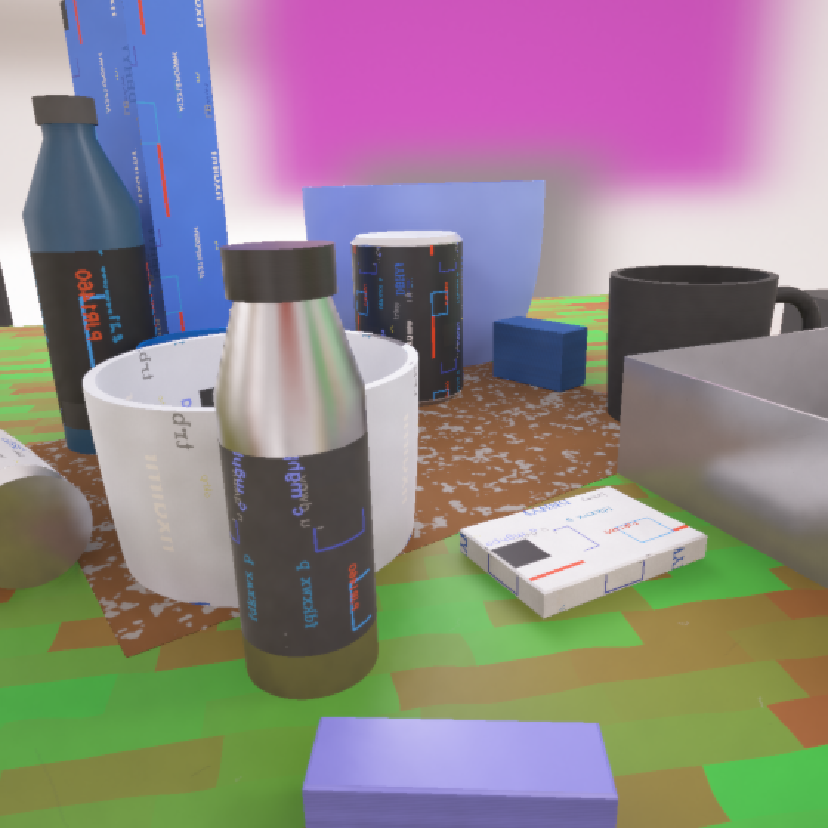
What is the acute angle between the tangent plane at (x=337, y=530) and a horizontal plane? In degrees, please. 90
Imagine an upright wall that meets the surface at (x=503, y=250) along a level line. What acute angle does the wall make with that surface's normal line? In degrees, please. 86
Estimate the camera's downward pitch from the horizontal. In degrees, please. 18
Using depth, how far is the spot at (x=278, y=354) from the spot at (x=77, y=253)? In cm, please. 24.5
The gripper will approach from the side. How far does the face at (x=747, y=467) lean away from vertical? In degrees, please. 0
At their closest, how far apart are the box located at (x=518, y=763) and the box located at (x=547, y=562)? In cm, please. 7.1
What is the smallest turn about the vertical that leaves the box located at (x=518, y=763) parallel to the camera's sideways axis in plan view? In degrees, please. 4
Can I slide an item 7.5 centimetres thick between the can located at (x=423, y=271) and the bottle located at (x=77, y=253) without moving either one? Yep
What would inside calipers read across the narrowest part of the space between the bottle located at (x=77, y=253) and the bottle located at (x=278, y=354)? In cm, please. 20.7
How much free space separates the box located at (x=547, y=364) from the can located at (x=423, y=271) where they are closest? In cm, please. 3.6
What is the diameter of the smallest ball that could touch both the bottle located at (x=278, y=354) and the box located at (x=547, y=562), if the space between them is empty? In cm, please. 5.4
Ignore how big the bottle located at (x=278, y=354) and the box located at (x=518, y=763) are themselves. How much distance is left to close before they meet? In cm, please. 3.2
